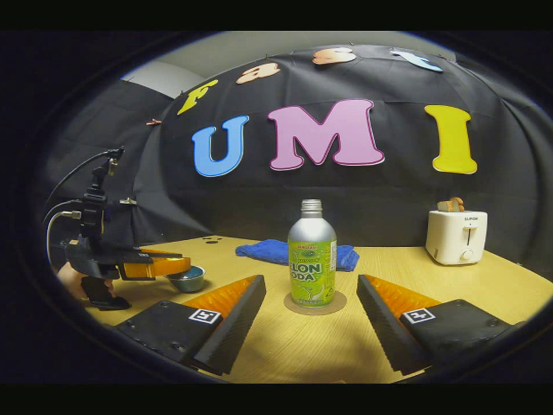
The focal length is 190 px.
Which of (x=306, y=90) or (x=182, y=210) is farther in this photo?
(x=182, y=210)

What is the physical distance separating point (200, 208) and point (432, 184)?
875mm

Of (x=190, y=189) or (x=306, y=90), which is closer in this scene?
(x=306, y=90)

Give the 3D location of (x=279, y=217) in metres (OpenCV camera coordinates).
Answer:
(0.010, 0.038, 0.616)

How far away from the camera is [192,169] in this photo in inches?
29.71

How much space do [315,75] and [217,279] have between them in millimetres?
733

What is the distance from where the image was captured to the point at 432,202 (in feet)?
1.23

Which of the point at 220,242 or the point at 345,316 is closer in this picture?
the point at 345,316

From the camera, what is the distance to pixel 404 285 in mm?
234

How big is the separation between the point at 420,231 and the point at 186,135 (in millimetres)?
1040

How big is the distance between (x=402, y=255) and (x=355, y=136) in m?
0.40

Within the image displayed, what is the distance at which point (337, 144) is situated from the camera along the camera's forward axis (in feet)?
1.58

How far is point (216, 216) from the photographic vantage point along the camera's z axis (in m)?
0.75

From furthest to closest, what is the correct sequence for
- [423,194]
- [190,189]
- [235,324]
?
[190,189] > [423,194] > [235,324]

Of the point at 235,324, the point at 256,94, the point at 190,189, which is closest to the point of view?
the point at 235,324

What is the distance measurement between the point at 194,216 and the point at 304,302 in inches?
29.01

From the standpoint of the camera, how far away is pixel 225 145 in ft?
2.13

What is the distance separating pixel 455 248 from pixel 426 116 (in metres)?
0.42

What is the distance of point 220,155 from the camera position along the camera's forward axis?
0.67m

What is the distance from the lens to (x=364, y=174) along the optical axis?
46.2 centimetres

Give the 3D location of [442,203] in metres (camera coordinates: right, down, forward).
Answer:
(0.394, -0.014, 0.308)

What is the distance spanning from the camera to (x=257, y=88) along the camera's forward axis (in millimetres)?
565

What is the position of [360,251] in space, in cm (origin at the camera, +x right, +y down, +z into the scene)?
(24.1, 14.4, 47.6)
